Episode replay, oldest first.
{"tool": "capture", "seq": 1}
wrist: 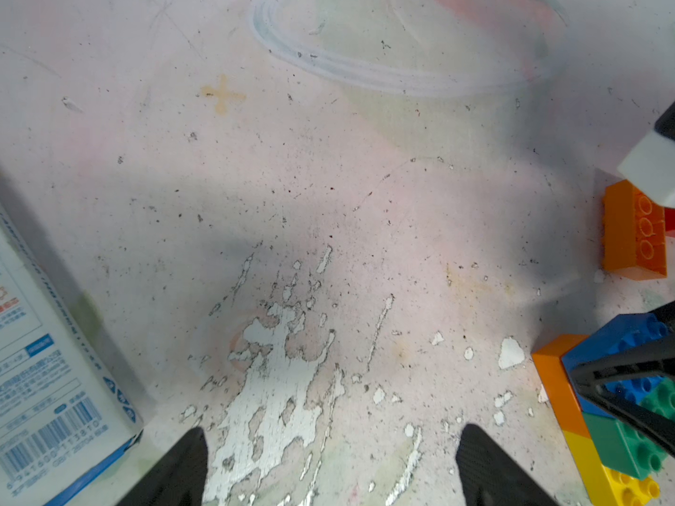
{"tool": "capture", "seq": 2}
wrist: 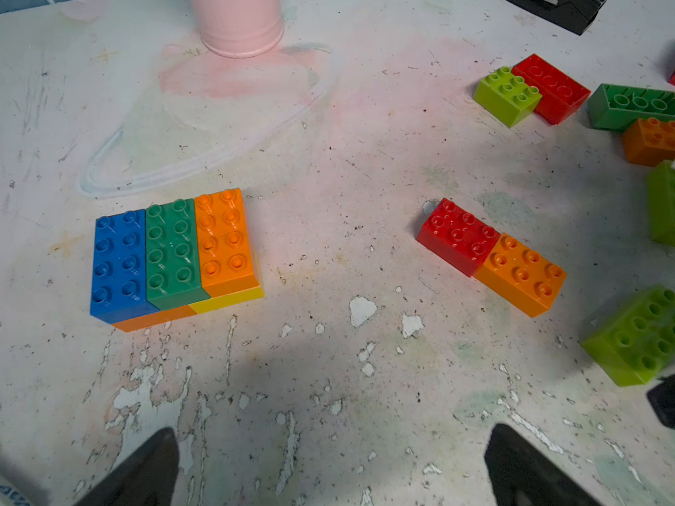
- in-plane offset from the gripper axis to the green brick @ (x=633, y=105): 10.5 inches right, 2.6 inches up
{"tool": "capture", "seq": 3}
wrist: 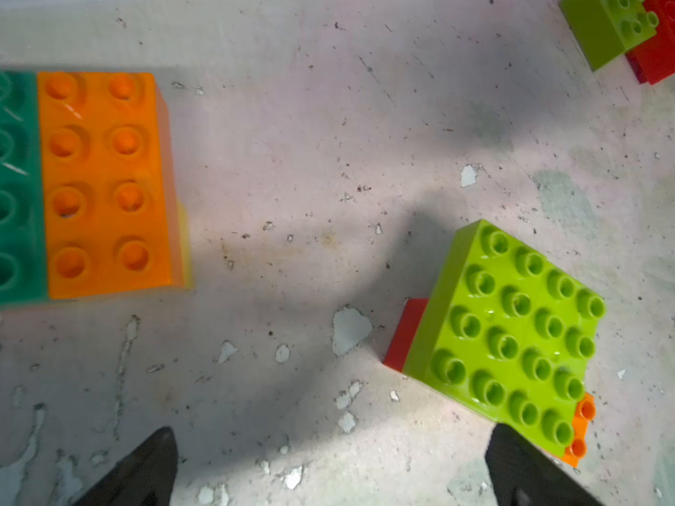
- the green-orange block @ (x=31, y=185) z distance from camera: 3.5 inches
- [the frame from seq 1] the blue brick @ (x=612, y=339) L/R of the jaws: right
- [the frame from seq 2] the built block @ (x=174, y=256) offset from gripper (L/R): 3.9 inches left
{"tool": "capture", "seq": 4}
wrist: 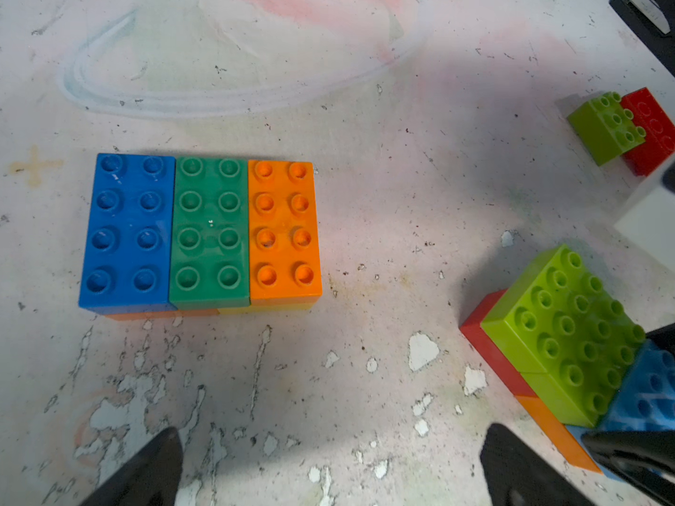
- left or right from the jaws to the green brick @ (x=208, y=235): left
